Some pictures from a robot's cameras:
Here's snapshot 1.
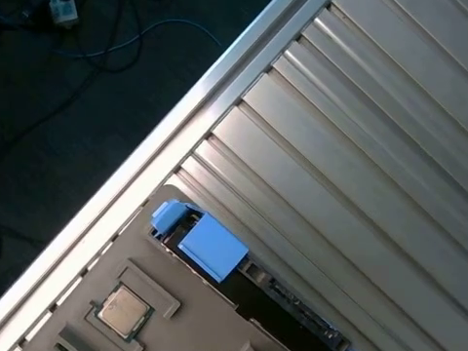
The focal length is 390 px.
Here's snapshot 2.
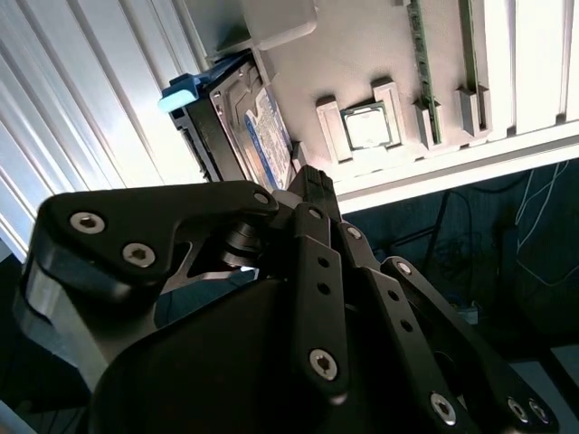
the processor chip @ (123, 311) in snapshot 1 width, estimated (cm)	3.5
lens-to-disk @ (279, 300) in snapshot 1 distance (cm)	18.0
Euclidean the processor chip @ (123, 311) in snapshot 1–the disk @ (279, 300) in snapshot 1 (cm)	16.8
